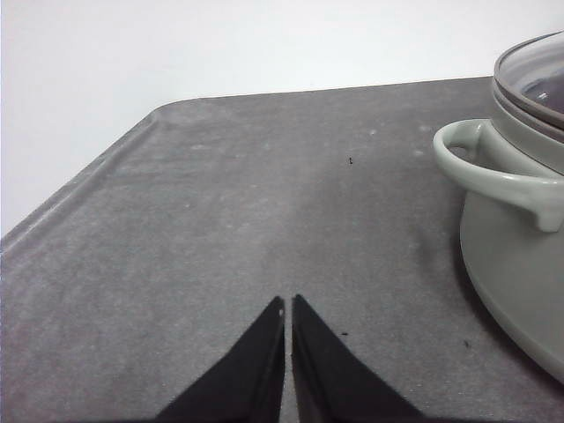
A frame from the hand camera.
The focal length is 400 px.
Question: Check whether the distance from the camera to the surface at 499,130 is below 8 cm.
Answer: no

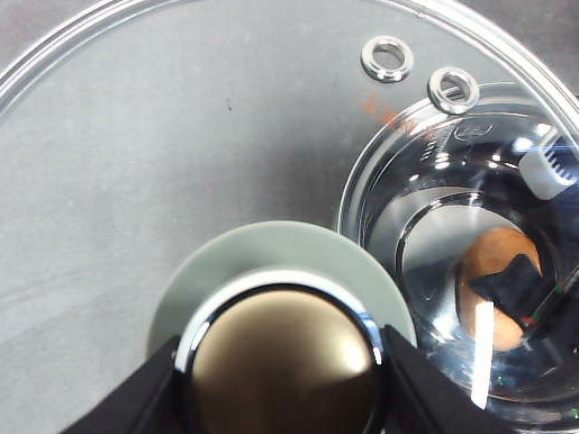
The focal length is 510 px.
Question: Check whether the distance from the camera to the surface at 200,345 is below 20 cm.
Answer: yes

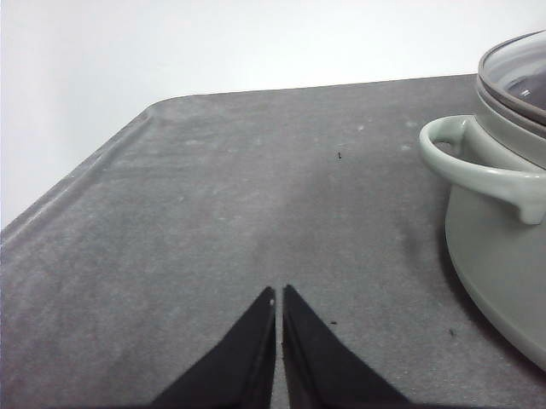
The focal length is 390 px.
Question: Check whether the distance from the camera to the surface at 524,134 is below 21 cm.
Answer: yes

